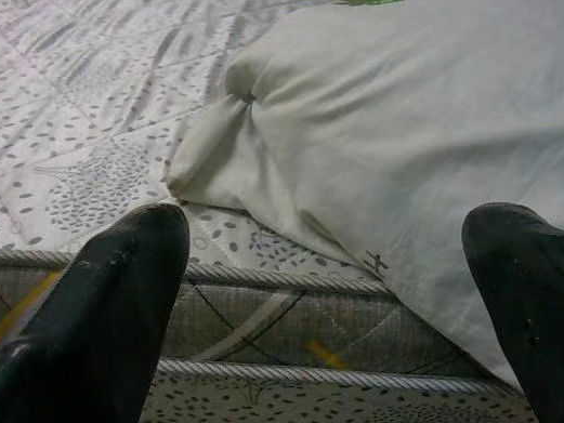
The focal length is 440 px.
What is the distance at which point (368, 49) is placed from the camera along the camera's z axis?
27.4 cm

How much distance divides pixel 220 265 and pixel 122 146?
0.16 m

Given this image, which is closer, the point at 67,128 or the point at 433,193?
the point at 433,193

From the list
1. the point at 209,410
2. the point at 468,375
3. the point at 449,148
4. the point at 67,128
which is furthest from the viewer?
the point at 67,128

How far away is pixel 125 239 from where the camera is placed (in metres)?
0.08

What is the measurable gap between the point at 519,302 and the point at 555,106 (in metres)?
0.19

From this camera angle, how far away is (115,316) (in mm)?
67

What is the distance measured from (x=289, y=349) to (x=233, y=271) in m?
0.07

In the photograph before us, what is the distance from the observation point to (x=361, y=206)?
0.27m

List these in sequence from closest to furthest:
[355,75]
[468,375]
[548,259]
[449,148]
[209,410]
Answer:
[548,259] → [449,148] → [355,75] → [468,375] → [209,410]

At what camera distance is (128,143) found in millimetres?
395

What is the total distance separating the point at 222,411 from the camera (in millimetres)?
357

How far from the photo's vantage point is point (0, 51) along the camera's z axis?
0.52 metres

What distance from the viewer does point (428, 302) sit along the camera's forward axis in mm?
260

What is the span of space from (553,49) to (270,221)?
206mm

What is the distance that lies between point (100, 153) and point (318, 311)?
0.23 m

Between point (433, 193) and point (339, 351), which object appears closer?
point (433, 193)

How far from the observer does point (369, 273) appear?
0.30 m

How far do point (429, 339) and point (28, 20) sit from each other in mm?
626

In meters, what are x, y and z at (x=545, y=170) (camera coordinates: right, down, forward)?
(0.134, -0.021, 0.217)

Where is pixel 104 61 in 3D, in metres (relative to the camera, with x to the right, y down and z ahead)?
(-0.204, -0.173, 0.510)

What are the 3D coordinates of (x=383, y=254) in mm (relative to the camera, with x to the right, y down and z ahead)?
(62, 26, 267)

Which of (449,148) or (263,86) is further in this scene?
(263,86)
